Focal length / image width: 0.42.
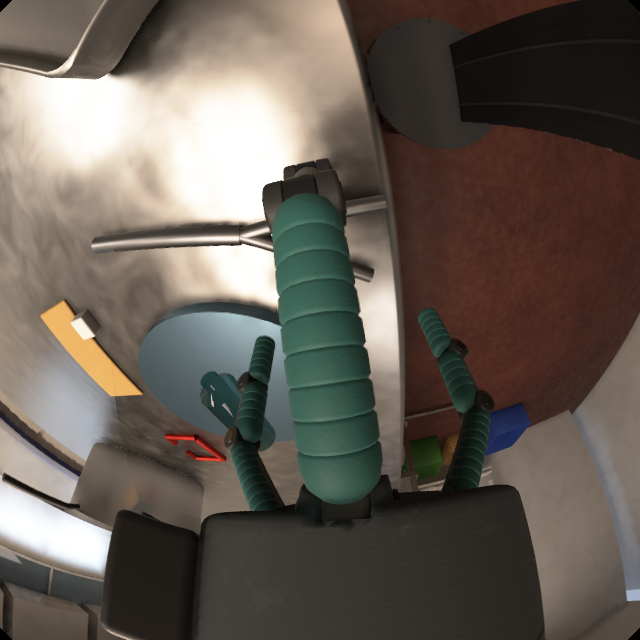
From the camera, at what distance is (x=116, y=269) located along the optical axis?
201 mm

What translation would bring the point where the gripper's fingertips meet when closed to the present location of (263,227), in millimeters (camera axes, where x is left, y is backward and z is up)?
(50, 0, 43)

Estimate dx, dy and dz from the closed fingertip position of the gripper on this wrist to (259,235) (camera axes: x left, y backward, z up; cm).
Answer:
(5.4, -0.3, 3.8)

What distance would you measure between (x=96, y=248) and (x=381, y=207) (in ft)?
0.764

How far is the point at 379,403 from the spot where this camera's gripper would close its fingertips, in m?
0.222

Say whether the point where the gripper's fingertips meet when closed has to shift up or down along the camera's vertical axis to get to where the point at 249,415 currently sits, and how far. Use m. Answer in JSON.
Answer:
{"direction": "down", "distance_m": 0.077}

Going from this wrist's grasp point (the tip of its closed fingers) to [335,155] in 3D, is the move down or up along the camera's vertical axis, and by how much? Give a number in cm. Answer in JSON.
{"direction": "up", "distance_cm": 8.8}

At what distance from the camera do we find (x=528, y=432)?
258.3cm

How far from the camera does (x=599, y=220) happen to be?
2.939 feet

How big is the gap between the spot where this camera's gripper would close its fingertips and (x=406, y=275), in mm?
1114

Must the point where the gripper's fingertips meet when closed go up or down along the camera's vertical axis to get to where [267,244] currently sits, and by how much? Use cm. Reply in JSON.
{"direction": "up", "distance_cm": 3.3}

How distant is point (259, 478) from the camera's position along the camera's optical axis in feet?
0.359

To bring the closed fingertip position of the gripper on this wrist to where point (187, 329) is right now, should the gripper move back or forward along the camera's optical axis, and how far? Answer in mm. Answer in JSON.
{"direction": "forward", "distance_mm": 56}

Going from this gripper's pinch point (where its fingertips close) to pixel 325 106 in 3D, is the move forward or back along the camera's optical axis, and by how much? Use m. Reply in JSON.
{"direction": "back", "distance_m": 0.043}

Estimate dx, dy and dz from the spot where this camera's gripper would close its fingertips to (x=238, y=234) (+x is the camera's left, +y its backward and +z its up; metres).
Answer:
(0.068, 0.000, 0.039)

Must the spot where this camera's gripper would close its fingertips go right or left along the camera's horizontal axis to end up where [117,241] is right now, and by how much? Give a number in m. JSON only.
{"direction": "left", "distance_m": 0.176}

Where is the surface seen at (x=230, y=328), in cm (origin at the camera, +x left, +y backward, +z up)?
(8.0, -23.0, -0.8)

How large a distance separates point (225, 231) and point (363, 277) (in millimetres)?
108

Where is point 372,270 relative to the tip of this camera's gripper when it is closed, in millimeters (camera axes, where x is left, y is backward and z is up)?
(-29, -29, 18)
